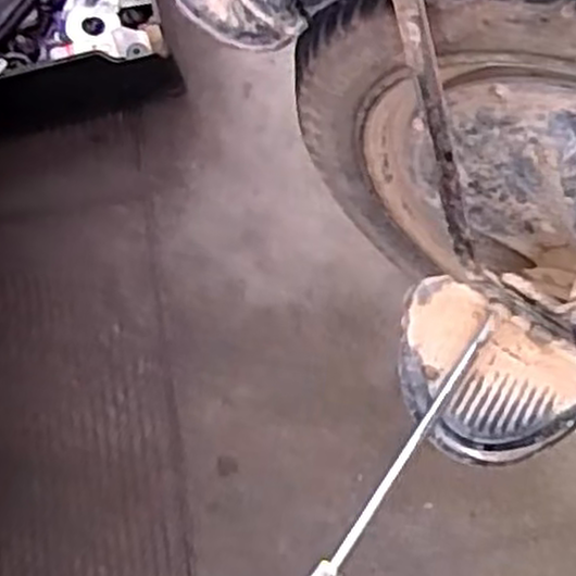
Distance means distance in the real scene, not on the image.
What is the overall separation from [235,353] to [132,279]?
9.2 centimetres

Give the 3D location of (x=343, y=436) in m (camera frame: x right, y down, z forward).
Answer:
(0.039, 0.100, 0.580)

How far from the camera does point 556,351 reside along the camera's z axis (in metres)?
0.367

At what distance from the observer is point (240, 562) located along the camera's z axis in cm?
57.0

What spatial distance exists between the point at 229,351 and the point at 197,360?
0.023 metres

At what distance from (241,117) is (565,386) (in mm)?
359

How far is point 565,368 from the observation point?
0.366 metres

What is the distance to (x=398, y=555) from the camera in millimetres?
566

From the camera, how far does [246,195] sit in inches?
24.52

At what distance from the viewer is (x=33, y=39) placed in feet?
2.124

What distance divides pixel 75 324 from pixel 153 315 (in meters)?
0.054

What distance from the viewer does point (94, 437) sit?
59.9 centimetres

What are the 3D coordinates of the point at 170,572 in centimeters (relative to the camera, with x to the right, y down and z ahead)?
(-7.5, 18.4, 57.6)

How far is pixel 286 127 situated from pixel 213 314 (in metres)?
0.151

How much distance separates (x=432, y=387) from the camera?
14.08 inches

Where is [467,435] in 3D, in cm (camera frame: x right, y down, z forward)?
(7.6, 6.1, 35.3)

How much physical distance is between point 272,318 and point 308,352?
3.5 centimetres

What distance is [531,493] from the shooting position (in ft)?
1.855
